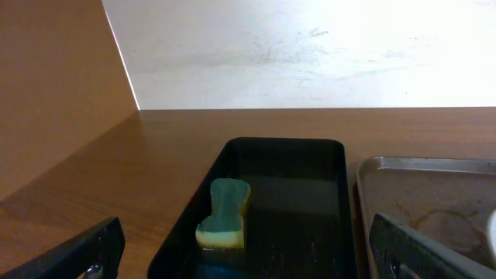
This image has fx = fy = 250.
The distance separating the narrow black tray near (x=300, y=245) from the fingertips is 8.5 in.
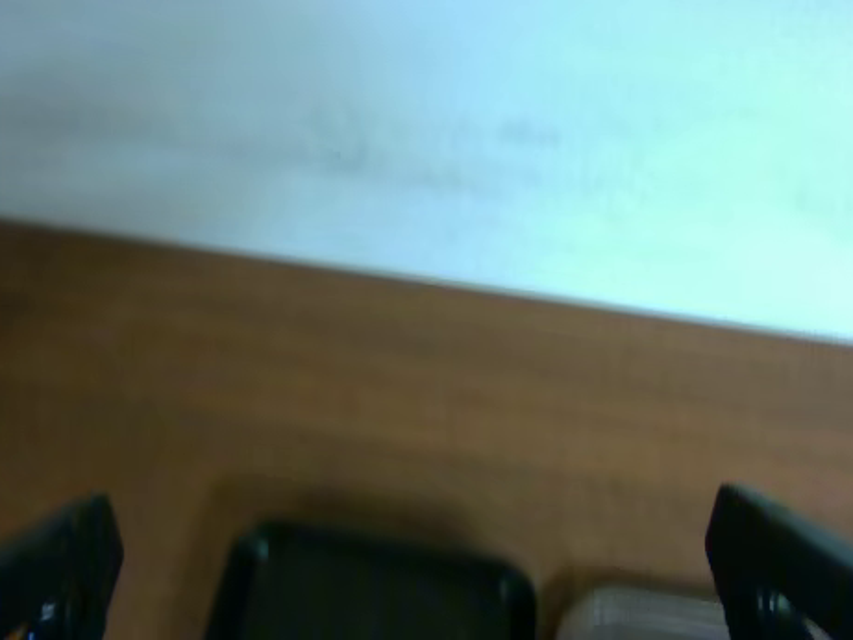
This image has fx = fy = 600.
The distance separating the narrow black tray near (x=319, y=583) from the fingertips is 13.0 in.
